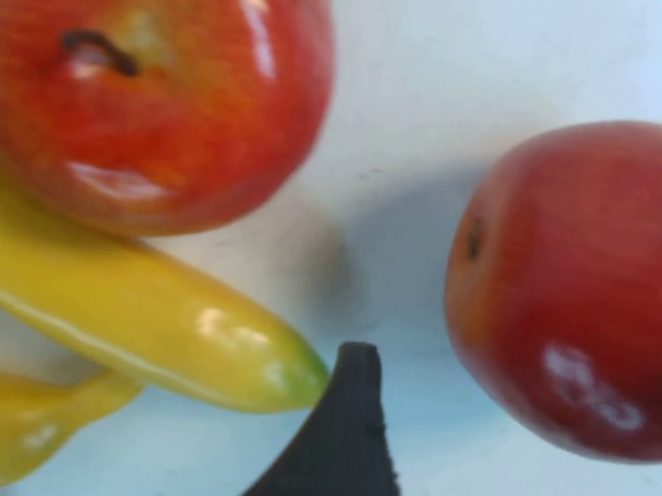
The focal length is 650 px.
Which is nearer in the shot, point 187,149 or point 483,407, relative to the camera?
point 187,149

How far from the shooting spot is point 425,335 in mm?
206

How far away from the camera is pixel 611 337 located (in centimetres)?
11.4

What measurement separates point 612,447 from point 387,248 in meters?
0.093

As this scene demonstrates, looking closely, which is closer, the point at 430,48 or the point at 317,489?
the point at 317,489

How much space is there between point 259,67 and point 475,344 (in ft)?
0.230

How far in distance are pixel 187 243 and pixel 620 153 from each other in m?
0.124

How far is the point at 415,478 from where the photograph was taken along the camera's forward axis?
8.62 inches

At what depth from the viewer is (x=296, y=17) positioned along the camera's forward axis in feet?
0.408

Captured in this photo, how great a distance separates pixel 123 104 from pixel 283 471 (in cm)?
7.9

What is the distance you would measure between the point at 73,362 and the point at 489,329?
138 millimetres

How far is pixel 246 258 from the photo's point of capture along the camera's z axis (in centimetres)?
19.9

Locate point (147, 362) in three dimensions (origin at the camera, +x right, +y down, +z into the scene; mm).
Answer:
(-48, 30, 168)

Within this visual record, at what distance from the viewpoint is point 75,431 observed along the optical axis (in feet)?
0.641

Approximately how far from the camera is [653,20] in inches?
7.23

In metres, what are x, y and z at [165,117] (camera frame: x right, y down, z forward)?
(-0.031, -0.024, 0.122)

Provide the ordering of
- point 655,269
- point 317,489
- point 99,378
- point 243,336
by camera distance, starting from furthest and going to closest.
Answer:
1. point 99,378
2. point 243,336
3. point 655,269
4. point 317,489

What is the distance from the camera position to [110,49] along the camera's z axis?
0.119 meters

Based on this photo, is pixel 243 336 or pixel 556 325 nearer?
pixel 556 325

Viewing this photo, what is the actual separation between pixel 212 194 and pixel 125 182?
0.64 inches

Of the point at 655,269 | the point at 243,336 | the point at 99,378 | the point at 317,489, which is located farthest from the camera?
the point at 99,378

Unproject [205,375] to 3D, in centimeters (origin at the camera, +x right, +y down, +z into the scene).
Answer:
(-3.3, 3.4, 17.0)

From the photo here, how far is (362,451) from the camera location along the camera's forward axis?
7.5 cm
